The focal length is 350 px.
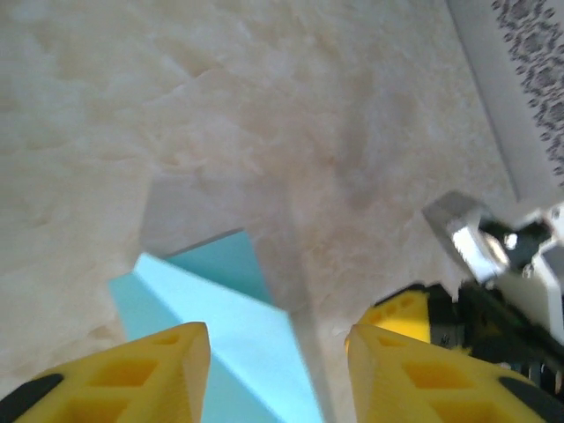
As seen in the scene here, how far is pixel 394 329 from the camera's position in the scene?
22.8cm

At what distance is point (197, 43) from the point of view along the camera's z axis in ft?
0.905

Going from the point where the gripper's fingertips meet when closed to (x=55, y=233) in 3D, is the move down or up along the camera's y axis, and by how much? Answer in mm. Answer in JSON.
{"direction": "up", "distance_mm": 24}

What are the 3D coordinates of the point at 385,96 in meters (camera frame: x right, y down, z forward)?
(0.129, -0.139, 0.406)

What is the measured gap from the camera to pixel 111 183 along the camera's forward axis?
21.5 centimetres

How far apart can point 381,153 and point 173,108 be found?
0.226 m

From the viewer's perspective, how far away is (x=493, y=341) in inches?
6.73

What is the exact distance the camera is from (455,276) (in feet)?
1.310

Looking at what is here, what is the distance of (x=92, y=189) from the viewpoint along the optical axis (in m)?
0.208

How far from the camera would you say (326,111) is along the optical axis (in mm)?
342

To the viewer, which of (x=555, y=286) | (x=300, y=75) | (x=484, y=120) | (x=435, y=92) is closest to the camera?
(x=555, y=286)

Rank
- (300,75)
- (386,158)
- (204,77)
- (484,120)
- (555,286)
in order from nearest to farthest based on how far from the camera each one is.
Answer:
(555,286) < (204,77) < (300,75) < (386,158) < (484,120)

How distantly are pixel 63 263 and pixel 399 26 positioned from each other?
0.487 metres

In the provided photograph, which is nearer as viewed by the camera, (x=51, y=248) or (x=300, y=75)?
(x=51, y=248)

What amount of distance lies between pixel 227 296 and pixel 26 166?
141 mm

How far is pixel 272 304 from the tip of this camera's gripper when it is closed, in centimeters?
16.7

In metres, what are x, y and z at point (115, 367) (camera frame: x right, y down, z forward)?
(-0.034, 0.032, 0.072)

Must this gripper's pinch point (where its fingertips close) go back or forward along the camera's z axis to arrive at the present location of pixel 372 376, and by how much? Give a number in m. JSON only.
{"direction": "back", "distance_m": 0.017}

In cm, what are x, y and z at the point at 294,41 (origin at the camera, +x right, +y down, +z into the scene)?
(1.8, -17.0, 34.0)

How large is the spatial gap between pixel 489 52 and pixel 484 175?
252 mm

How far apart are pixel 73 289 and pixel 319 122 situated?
24.6cm

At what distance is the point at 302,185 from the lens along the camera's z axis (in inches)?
11.89

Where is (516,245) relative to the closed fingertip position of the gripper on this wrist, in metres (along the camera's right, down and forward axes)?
(0.112, -0.020, 0.067)

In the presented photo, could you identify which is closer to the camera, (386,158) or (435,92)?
(386,158)

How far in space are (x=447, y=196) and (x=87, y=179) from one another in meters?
0.212

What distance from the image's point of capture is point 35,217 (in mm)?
189

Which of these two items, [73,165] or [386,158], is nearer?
[73,165]
